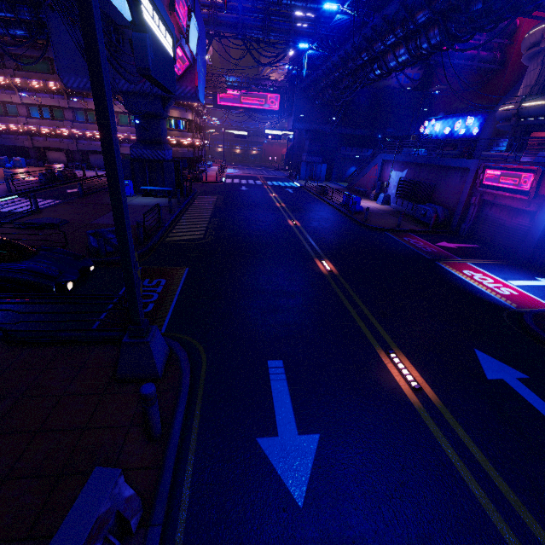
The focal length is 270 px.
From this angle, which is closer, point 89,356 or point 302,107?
point 89,356

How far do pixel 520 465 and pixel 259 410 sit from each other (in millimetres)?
4577

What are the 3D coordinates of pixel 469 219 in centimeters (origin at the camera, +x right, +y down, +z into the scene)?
(1331, -356, 1846)

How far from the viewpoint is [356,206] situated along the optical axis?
22.6 m

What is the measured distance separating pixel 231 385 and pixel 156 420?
1773 mm

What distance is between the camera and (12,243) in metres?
7.95

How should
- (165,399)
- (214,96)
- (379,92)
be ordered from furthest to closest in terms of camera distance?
1. (214,96)
2. (379,92)
3. (165,399)

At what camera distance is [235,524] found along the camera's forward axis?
3669 millimetres

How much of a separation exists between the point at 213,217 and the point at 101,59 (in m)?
15.2

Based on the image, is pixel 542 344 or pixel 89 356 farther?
pixel 542 344

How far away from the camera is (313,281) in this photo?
34.8 ft

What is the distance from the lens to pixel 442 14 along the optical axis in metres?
14.4

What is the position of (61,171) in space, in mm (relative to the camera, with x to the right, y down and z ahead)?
(-20433, -9830, 26424)

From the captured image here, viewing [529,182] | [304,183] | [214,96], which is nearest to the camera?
[529,182]

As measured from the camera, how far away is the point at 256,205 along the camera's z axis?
23507 mm

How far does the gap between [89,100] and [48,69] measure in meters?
4.95

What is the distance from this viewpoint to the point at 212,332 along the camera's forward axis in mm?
7339

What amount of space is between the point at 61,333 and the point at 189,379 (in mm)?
3576

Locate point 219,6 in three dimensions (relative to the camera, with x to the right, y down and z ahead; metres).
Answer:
(-4.96, -24.91, 25.53)

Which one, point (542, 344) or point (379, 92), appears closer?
point (542, 344)

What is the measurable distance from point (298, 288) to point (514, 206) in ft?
48.9

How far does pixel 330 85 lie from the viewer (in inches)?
1234

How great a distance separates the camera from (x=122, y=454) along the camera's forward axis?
418cm
